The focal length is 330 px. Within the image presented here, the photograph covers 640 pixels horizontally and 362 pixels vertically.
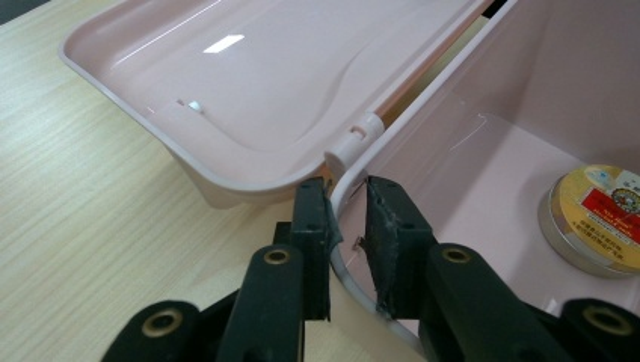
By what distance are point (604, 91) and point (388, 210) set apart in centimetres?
22.0

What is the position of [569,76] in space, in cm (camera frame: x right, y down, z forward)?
(16.9, -7.1, 22.0)

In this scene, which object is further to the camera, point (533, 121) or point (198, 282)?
point (533, 121)

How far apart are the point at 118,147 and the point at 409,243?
0.26m

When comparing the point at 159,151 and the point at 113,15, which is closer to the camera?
the point at 113,15

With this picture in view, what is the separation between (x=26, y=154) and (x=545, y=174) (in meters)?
0.40

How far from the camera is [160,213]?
230mm

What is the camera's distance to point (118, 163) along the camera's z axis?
0.819 feet

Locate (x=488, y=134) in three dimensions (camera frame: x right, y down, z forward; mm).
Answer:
(135, -37, 263)

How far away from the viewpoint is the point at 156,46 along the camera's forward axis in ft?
0.70

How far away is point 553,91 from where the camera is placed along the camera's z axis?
0.23 meters

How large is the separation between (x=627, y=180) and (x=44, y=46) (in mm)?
497

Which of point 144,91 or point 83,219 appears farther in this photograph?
point 83,219

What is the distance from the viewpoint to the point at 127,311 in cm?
19.9

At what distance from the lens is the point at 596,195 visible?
0.21 m

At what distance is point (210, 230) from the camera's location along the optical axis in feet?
0.74

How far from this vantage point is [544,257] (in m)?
0.22

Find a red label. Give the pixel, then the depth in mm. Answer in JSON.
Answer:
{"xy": [603, 208], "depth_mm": 208}
